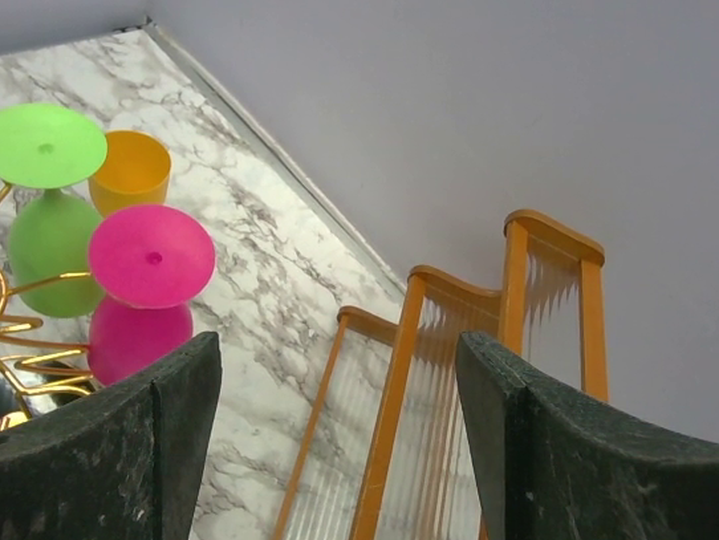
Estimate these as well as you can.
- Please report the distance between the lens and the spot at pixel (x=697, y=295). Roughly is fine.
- 0.53 m
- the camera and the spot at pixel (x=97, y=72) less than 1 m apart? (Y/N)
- Y
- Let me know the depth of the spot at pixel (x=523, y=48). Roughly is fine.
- 0.54 m
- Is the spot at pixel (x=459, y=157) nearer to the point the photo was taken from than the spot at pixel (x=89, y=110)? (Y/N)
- Y
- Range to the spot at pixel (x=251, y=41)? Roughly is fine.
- 0.80 m
